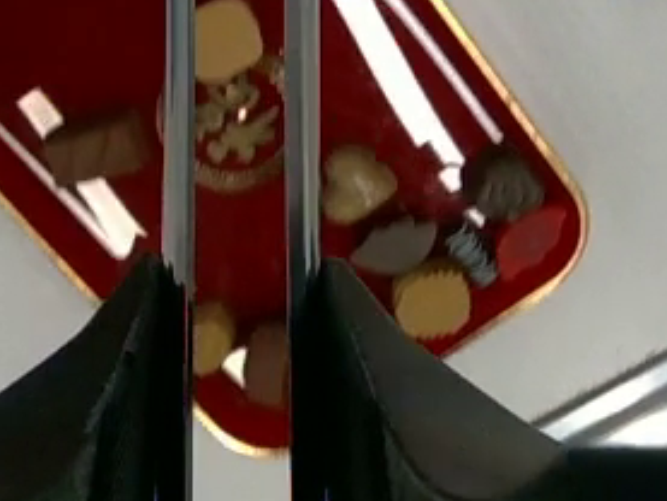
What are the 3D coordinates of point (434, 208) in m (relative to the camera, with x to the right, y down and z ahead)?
(0.038, -0.017, 0.361)

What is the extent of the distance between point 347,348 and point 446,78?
0.249 metres

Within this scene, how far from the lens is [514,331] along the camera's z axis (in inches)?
15.28

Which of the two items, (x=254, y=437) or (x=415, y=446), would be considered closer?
(x=415, y=446)

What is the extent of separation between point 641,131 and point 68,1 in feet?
0.707

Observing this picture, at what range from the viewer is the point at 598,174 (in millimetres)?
363

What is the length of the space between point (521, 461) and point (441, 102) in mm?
279

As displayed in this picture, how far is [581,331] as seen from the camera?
15.35 inches

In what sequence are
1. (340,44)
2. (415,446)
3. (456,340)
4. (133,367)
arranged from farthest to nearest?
(456,340)
(340,44)
(133,367)
(415,446)

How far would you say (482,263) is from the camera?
14.29 inches

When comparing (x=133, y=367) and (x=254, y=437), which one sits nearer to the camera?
(x=133, y=367)

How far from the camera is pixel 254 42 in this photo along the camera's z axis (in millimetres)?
323

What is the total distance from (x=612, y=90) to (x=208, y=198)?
15.5cm

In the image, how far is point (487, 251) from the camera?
1.196 ft

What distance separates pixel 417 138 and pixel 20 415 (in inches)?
10.93

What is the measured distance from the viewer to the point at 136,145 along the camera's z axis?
33.2cm

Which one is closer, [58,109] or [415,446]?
[415,446]

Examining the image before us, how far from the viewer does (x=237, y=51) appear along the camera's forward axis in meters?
0.324

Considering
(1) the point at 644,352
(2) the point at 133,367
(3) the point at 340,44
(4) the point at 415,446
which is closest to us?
(4) the point at 415,446

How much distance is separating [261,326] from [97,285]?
0.210 ft

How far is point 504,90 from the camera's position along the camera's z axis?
33.3 cm

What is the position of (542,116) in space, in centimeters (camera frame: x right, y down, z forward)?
(7.7, -5.0, 35.3)

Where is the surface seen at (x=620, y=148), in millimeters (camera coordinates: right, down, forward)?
(106, -39, 359)
